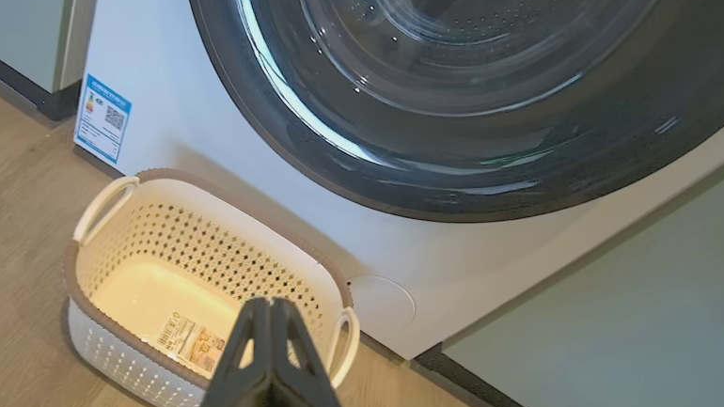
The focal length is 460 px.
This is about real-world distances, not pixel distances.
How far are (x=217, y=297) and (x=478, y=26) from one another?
43.8 cm

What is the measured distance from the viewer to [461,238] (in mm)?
561

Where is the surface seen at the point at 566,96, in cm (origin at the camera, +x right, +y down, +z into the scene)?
(16.9, -8.9, 43.3)

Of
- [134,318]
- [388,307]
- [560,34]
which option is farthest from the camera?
[388,307]

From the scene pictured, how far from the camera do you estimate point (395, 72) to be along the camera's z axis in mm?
474

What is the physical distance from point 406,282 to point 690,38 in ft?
1.22

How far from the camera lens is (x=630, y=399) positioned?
650 mm

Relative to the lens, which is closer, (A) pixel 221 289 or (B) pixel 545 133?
(B) pixel 545 133

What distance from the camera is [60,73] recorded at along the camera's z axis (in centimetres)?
54.8

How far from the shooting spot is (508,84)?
45.0cm

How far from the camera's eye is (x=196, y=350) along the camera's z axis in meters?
0.53

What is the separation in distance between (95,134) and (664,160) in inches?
25.05

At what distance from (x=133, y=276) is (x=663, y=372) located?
672 millimetres

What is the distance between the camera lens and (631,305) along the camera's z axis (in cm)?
56.5

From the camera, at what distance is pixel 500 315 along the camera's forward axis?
24.27 inches

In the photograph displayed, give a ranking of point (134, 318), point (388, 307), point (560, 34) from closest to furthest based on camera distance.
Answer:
point (560, 34) < point (134, 318) < point (388, 307)

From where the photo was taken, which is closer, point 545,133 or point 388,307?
point 545,133

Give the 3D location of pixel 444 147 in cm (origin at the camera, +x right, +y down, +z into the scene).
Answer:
(7.7, -5.3, 47.4)

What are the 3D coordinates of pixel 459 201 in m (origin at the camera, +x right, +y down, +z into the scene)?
(0.093, 0.000, 0.482)

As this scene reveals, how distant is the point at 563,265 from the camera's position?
553mm

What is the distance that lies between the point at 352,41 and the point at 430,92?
0.09m

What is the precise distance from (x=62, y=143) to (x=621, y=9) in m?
0.70

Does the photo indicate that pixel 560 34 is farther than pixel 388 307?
No
